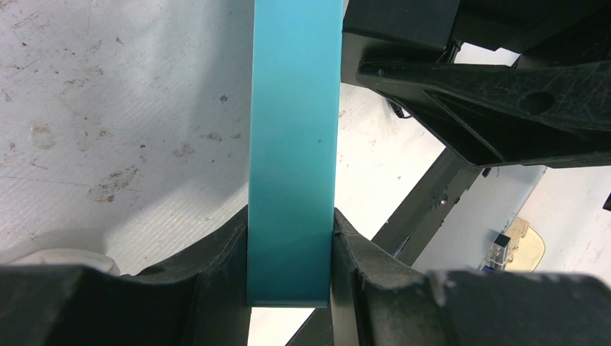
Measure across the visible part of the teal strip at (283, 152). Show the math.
Physical size ≈ 3.0 cm
Edge pixels: (251, 151), (336, 154)
Size in the image = sqrt((336 - 251)^2 + (154 - 151)^2) = 85 px
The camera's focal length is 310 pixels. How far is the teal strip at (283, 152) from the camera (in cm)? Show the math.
Distance = focal length * physical size / size in the image = 310 * 3.0 / 85 = 10.9 cm
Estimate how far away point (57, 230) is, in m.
0.132
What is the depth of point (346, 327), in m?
0.073
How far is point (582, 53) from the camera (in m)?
0.123
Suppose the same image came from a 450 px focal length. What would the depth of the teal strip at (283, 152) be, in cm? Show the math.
Distance = focal length * physical size / size in the image = 450 * 3.0 / 85 = 15.9 cm
